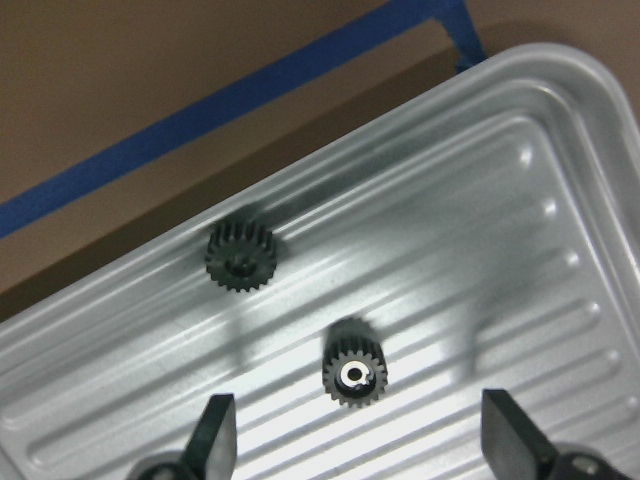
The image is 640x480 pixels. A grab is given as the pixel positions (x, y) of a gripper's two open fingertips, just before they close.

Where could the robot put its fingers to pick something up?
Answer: [[290, 369], [415, 360]]

